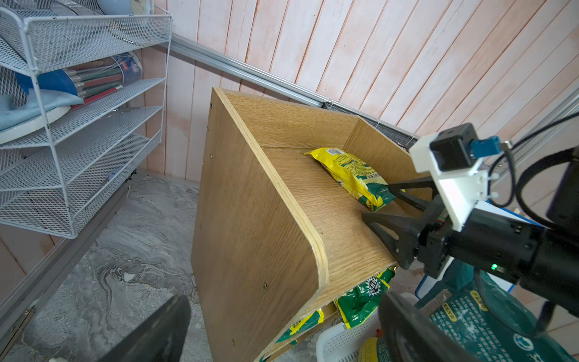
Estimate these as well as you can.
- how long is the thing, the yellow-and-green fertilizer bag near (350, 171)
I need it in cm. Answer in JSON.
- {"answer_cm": 12.9}
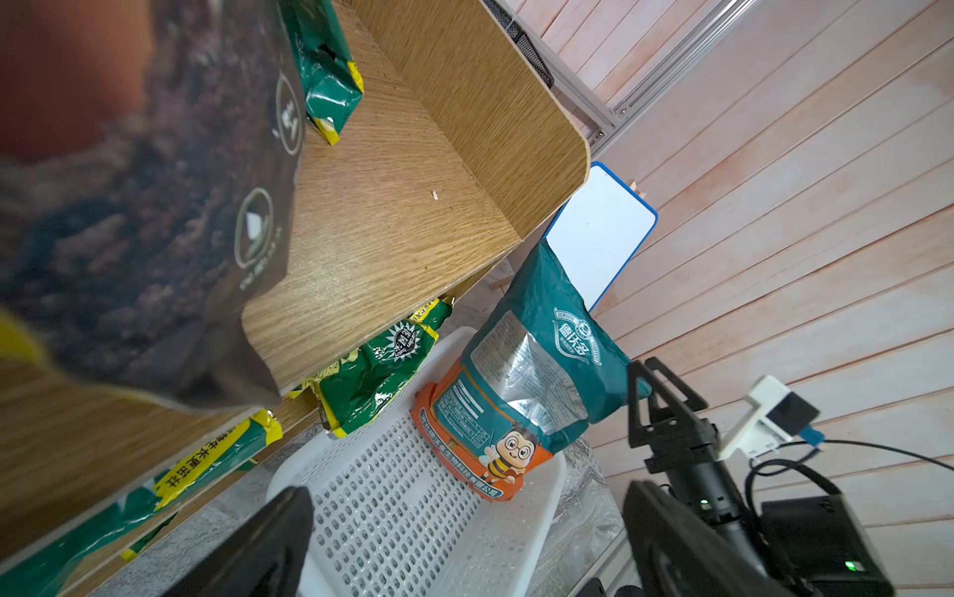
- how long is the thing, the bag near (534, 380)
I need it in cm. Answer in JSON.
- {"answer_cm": 26.8}
